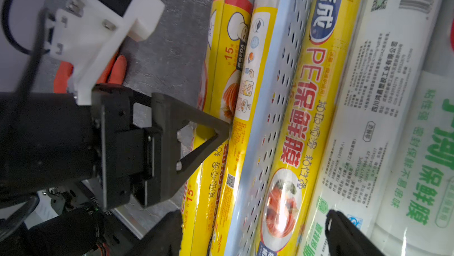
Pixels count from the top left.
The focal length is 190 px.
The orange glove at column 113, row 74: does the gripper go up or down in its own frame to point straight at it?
up
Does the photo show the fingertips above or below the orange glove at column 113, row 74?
below
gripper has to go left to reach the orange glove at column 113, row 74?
yep
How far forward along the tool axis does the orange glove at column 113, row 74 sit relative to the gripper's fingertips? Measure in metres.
0.194
